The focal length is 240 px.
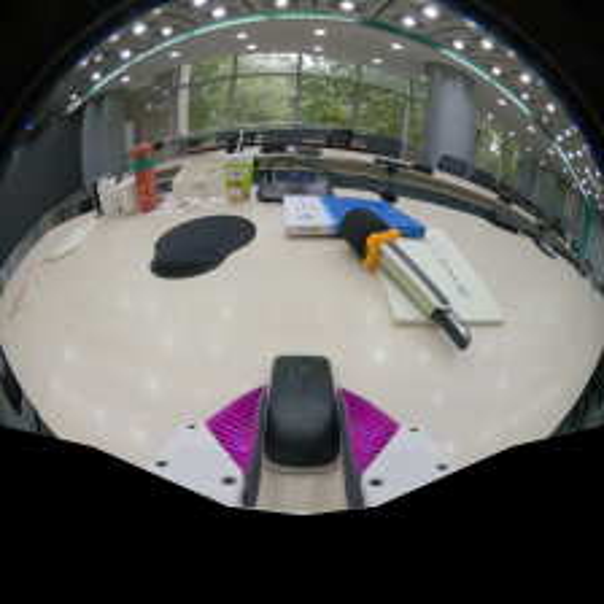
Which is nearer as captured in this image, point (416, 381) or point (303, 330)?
point (416, 381)

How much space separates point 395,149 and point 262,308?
123.49 inches

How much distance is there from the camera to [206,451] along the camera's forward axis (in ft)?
0.253

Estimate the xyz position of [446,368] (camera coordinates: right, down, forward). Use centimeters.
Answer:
(16.2, 7.5, 22.2)

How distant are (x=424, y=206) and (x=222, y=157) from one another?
0.677 meters

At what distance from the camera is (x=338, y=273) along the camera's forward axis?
13.60 inches

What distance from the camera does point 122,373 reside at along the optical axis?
0.192 metres

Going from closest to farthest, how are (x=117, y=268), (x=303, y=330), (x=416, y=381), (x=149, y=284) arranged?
(x=416, y=381), (x=303, y=330), (x=149, y=284), (x=117, y=268)

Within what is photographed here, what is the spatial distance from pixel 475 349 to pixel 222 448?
30.5cm

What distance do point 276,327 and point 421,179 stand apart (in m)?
1.856

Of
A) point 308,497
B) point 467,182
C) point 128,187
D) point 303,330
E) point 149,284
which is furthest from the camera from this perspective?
point 467,182

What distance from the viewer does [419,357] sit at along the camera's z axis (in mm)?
235

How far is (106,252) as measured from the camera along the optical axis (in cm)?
39.3

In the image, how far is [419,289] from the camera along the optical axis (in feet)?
0.877

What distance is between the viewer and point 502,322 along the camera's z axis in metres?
0.272

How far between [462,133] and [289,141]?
2859 millimetres

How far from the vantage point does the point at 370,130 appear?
401.6 centimetres

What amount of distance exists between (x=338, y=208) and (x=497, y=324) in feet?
1.293

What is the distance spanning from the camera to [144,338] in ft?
0.765

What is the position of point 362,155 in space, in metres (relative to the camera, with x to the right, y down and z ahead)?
(0.548, -1.331, 1.798)

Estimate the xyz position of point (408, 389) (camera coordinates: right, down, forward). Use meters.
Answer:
(0.105, 0.087, 0.205)

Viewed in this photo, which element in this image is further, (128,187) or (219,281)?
(128,187)

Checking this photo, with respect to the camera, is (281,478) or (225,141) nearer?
(281,478)
